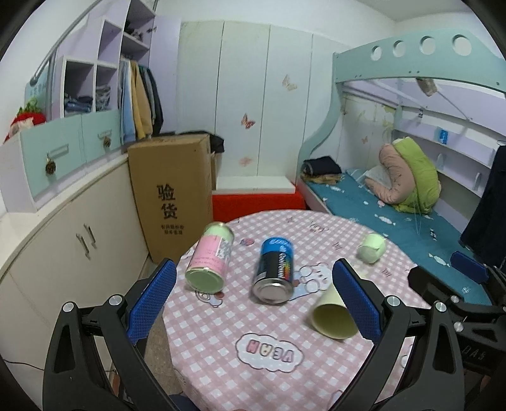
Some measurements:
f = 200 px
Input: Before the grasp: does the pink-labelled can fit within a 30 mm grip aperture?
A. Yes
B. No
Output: B
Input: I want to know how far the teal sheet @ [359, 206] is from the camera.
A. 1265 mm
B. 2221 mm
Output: A
